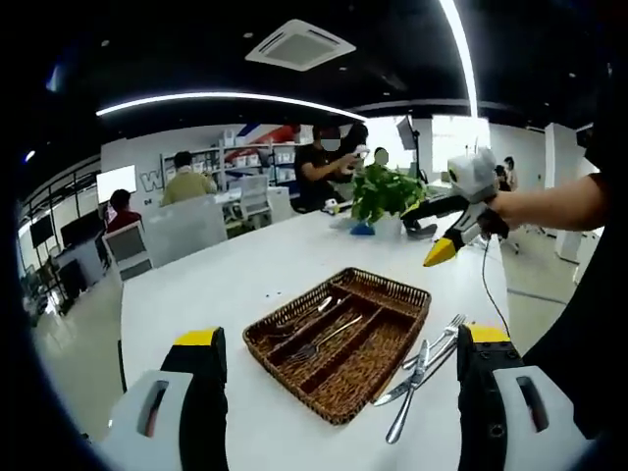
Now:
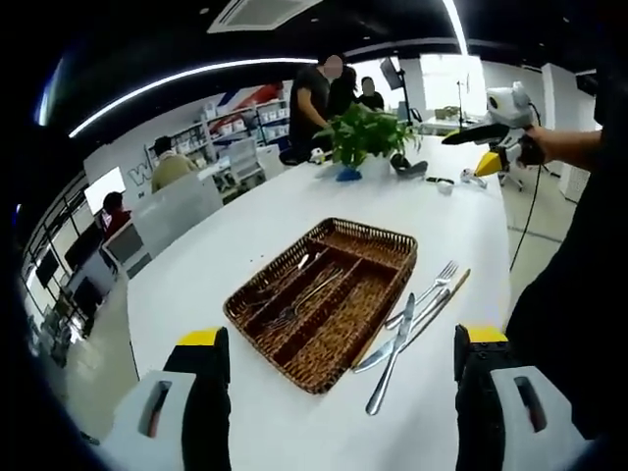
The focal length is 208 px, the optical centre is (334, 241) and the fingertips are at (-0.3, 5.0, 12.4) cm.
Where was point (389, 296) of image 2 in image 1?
[407, 341]
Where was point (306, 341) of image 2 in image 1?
[327, 377]
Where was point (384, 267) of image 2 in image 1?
[402, 315]
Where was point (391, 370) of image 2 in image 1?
[408, 404]
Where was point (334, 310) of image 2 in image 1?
[355, 351]
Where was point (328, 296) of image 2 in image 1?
[351, 339]
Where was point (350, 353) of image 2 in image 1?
[371, 389]
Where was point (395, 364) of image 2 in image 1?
[412, 399]
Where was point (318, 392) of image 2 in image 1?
[340, 423]
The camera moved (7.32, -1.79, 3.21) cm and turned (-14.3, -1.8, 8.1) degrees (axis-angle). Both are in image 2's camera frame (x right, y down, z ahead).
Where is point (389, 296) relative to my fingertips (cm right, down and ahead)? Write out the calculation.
Match in image 1: (407, 341)
Lens distortion: too large to triangulate
Estimated depth ≈ 33.3 cm
Right of the camera ≈ 9.3 cm
Down from the camera ≈ 9.2 cm
Offset = (right, down, depth) − fingertips = (9.3, 9.2, 33.3) − (-0.3, 5.0, 12.4) = (9.6, 4.2, 20.9) cm
Is that point where the fingertips would close? no
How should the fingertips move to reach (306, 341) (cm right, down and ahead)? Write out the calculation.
Match in image 1: (327, 377)
Lens distortion: too large to triangulate
Estimated depth ≈ 31.5 cm
Right of the camera ≈ -4.6 cm
Down from the camera ≈ 16.6 cm
Offset = (right, down, depth) − fingertips = (-4.6, 16.6, 31.5) − (-0.3, 5.0, 12.4) = (-4.3, 11.6, 19.1) cm
Is that point where the fingertips would close? no
